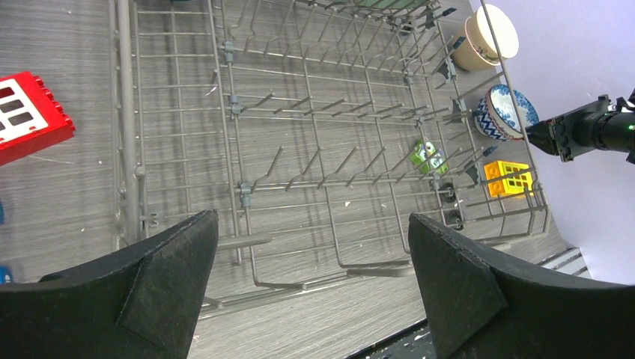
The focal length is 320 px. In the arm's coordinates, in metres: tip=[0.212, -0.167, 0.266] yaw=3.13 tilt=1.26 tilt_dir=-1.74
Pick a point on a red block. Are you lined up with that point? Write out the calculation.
Red block: at (36, 125)
Going straight down, the gripper lands at: (211, 267)
Error right in the image ≈ -0.179 m
Error up in the image ≈ 0.117 m
Image right, in the arm's axes = (cos(yaw), sin(yaw)) = (cos(3.13), sin(3.13)) = (-1.000, 0.012)
Image up, in the arm's axes = (-sin(yaw), cos(yaw)) = (-0.012, -1.000)
Move = error right × image right + error up × image up = -0.179 × (-1.000, 0.012) + 0.117 × (-0.012, -1.000) = (0.178, -0.119) m
Target = tip + move = (0.212, -0.167) + (0.178, -0.119) = (0.390, -0.286) m
Length of the move = √(0.178² + (-0.119)²) = 0.214 m
Lined up (within 0.02 m)? 0.214 ≥ 0.02, so no
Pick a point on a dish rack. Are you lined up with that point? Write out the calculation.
Dish rack: at (281, 95)
Going straight down, the gripper lands at: (211, 267)
Error right in the image ≈ 0.069 m
Error up in the image ≈ 0.245 m
Image right, in the arm's axes = (cos(yaw), sin(yaw)) = (cos(3.13), sin(3.13)) = (-1.000, 0.012)
Image up, in the arm's axes = (-sin(yaw), cos(yaw)) = (-0.012, -1.000)
Move = error right × image right + error up × image up = 0.069 × (-1.000, 0.012) + 0.245 × (-0.012, -1.000) = (-0.072, -0.244) m
Target = tip + move = (0.212, -0.167) + (-0.072, -0.244) = (0.140, -0.411) m
Length of the move = √((-0.072)² + (-0.244)²) = 0.254 m
Lined up (within 0.02 m)? 0.254 ≥ 0.02, so no
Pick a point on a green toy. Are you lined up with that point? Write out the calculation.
Green toy: at (426, 149)
Going straight down, the gripper lands at: (211, 267)
Error right in the image ≈ 0.324 m
Error up in the image ≈ 0.205 m
Image right, in the arm's axes = (cos(yaw), sin(yaw)) = (cos(3.13), sin(3.13)) = (-1.000, 0.012)
Image up, in the arm's axes = (-sin(yaw), cos(yaw)) = (-0.012, -1.000)
Move = error right × image right + error up × image up = 0.324 × (-1.000, 0.012) + 0.205 × (-0.012, -1.000) = (-0.326, -0.201) m
Target = tip + move = (0.212, -0.167) + (-0.326, -0.201) = (-0.114, -0.368) m
Length of the move = √((-0.326)² + (-0.201)²) = 0.383 m
Lined up (within 0.02 m)? 0.383 ≥ 0.02, so no
